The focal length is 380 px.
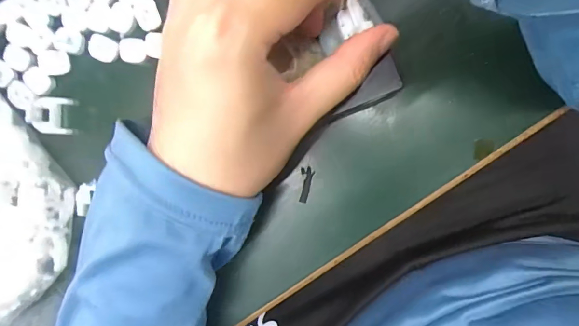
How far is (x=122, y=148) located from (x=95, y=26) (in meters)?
0.09

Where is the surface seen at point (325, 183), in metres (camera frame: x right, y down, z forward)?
(0.027, 0.015, 0.288)

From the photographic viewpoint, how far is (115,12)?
22.0 centimetres

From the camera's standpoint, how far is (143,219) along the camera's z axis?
157 mm

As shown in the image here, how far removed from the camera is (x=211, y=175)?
0.499ft

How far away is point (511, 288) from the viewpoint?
28.9 cm

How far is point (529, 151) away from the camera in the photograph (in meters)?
0.40

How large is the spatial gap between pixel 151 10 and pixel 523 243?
354 mm

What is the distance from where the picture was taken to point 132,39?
22.3cm

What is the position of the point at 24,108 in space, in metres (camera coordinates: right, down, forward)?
(-0.154, -0.032, 0.223)

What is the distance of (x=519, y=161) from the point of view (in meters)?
0.40

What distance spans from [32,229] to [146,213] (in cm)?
10.7

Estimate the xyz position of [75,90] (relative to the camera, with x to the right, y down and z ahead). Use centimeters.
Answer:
(-13.1, -4.4, 23.4)

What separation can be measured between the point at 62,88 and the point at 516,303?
0.34 meters

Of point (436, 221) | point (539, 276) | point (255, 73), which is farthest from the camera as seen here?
point (436, 221)

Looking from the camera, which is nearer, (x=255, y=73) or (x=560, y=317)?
(x=255, y=73)

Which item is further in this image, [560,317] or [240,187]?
[560,317]

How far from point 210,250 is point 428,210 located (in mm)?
290

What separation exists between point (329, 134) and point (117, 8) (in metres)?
0.16

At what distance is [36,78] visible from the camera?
0.23 m

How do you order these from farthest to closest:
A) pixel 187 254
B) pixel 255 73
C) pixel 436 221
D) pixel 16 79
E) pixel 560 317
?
1. pixel 436 221
2. pixel 560 317
3. pixel 16 79
4. pixel 187 254
5. pixel 255 73

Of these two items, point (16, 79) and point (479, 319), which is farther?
point (479, 319)

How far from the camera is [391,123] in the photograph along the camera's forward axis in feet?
1.02
